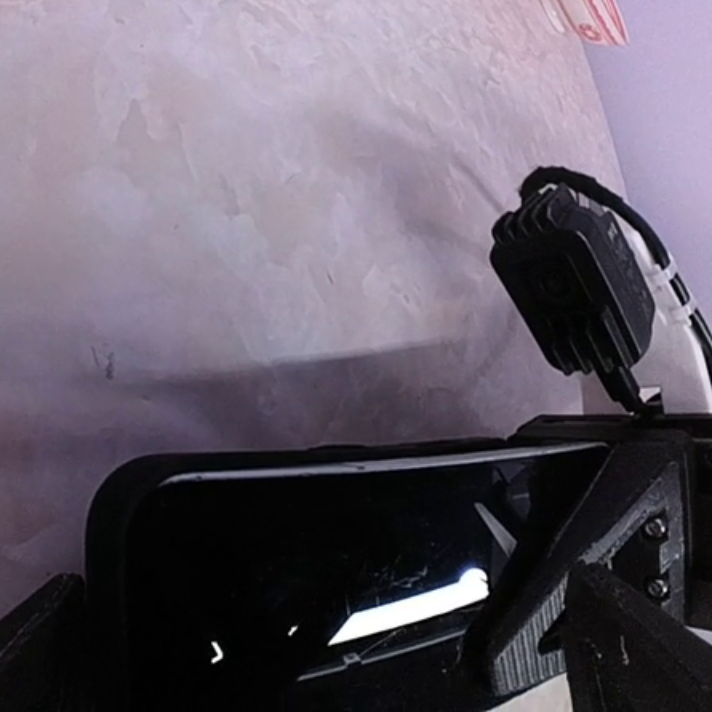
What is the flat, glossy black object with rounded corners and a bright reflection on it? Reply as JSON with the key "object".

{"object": "phone"}

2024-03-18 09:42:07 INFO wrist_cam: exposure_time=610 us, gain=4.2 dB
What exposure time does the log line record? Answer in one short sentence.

The log line records an exposure time of 610 us.

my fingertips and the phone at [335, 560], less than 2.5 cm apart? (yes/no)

Yes.

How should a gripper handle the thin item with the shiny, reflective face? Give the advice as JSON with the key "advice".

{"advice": "Hold it gently by its edges and avoid pressing on or scratching the shiny face."}

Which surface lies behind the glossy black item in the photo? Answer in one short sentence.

A pale, mottled, marble-like surface lies behind it.

